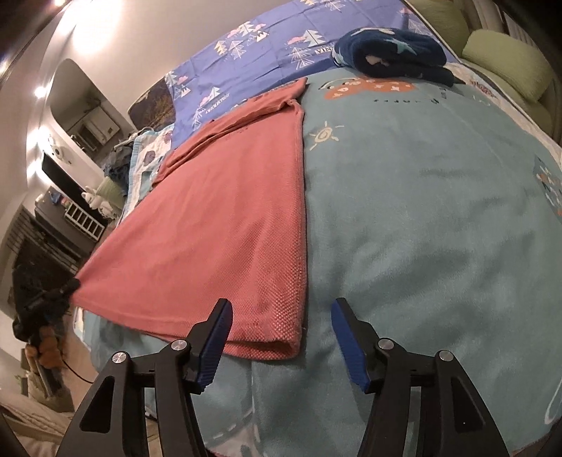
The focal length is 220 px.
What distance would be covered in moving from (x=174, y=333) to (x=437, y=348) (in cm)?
17.8

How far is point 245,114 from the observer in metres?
0.384

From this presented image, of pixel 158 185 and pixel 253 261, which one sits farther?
pixel 158 185

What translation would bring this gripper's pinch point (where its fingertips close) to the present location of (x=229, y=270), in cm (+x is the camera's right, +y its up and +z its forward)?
(-4.0, 2.0, 2.8)

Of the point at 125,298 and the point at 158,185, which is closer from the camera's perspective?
the point at 125,298

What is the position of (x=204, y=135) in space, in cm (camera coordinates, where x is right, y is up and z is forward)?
(-18.8, 27.1, 45.0)

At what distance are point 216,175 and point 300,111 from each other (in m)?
0.150

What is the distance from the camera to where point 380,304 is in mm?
105

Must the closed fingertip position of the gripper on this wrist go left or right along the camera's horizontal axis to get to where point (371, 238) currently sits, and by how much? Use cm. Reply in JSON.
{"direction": "right", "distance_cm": 5.3}

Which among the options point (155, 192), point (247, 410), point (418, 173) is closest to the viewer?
point (247, 410)

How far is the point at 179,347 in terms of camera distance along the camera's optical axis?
0.235 feet

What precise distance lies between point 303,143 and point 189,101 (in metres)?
1.260

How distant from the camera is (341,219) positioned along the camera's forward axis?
0.143 metres

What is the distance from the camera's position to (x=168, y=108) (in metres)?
1.081

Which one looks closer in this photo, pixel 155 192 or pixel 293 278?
pixel 293 278

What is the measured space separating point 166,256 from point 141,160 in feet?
4.047

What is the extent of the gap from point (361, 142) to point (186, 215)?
212mm

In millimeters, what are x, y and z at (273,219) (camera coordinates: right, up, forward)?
(-7, 21, 162)

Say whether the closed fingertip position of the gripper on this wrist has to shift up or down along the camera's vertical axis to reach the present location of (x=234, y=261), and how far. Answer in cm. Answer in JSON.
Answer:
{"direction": "up", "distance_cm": 2.6}

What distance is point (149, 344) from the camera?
0.540ft

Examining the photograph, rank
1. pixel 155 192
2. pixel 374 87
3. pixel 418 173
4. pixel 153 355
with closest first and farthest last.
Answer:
pixel 153 355, pixel 418 173, pixel 374 87, pixel 155 192

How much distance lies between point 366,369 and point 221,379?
0.106 metres

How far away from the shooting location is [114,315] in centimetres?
19.9

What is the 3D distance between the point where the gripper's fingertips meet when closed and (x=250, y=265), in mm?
40

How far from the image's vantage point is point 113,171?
1.006 meters

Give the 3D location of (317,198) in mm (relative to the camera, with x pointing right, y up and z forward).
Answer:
(27, 38, 164)

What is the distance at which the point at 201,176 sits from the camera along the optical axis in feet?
0.941
